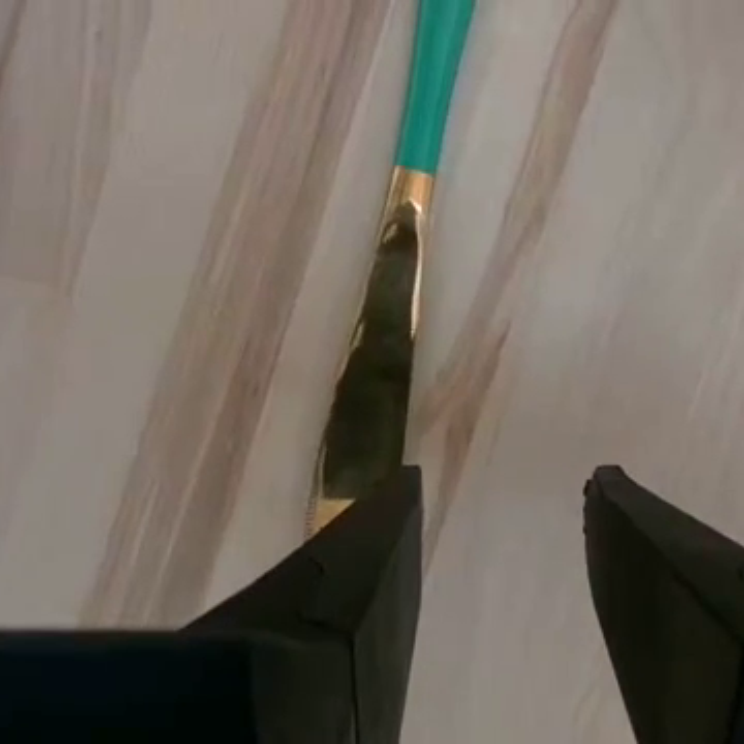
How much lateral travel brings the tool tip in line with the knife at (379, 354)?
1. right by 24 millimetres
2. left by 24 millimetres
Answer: 2
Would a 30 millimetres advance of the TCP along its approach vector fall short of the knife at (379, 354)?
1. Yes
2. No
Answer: 1
